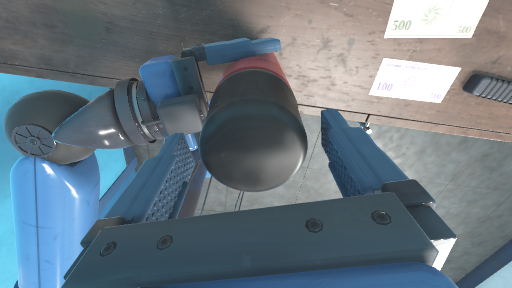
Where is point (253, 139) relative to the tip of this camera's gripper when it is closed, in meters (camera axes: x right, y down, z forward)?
(0.000, 0.001, -0.029)

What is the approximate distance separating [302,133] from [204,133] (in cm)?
5.7

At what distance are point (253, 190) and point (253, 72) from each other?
0.283 ft

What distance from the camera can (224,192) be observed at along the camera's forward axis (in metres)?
1.686

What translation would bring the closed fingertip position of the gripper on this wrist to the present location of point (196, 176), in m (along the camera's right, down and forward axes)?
(-0.268, 0.151, 0.816)

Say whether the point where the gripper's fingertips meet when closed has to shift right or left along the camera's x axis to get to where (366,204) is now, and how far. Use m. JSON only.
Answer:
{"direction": "right", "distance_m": 0.033}

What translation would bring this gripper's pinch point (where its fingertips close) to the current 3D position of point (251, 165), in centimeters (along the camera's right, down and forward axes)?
(-0.1, 1.7, -2.0)

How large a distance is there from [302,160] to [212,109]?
0.211 ft

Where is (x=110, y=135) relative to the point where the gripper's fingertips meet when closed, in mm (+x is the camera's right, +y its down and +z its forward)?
(-134, -4, 46)

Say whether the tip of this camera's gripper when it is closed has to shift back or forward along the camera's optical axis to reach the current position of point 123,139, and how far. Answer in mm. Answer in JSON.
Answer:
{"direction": "forward", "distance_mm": 55}

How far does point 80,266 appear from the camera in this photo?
6.1 cm

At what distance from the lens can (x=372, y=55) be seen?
0.357m

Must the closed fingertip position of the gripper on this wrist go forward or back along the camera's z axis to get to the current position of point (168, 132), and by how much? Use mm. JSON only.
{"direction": "forward", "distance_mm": 44}

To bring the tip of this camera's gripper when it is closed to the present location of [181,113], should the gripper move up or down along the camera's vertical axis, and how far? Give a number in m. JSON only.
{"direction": "up", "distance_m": 0.023}

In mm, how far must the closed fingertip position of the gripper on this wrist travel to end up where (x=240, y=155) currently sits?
27

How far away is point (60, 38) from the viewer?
0.341 meters

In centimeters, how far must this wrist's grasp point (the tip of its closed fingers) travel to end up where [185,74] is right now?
9.7

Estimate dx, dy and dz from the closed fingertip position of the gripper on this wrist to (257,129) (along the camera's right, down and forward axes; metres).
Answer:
(0.003, -0.004, -0.033)

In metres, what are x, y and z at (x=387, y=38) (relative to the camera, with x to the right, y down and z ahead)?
(0.211, -0.169, 0.343)

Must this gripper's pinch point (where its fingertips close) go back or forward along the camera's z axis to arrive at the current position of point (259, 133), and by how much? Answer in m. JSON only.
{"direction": "back", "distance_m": 0.031}
